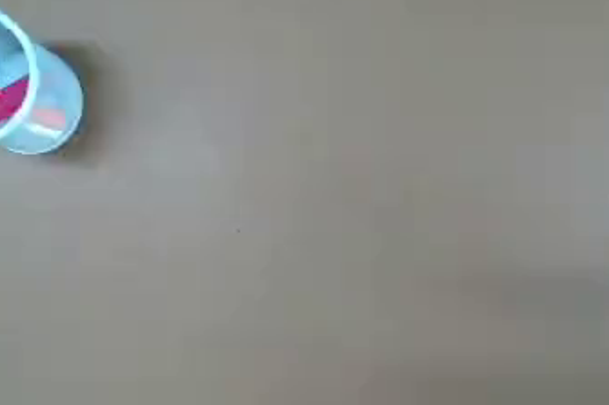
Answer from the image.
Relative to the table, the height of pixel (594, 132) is zero centimetres.
